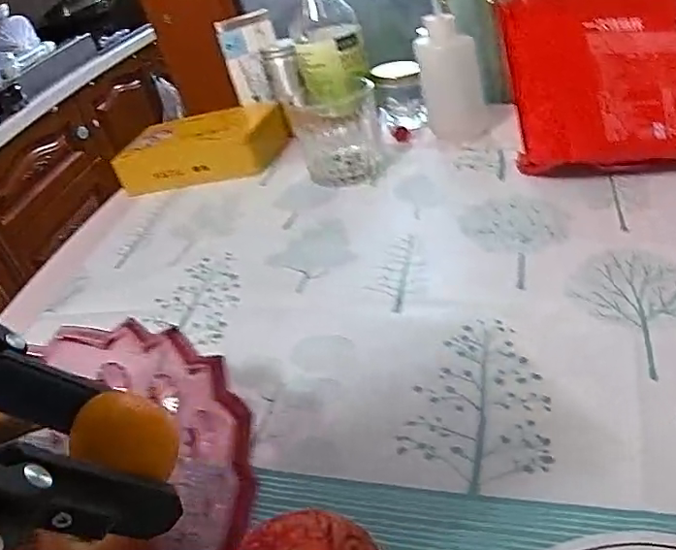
[INFO] the point at <48, 136> depth from viewpoint: 146.2 cm
[INFO] greater camera distance (the point at <180, 289>, the point at <402, 445>): the point at <180, 289>
[INFO] the point at <435, 268> range from camera: 42.6 cm
[INFO] the point at <106, 45> farther than the point at <639, 128> by: 136.2 cm
[INFO] the point at <249, 327> observed depth: 41.8 cm
[INFO] real distance the point at <106, 45> to the point at <48, 136>: 54.2 cm
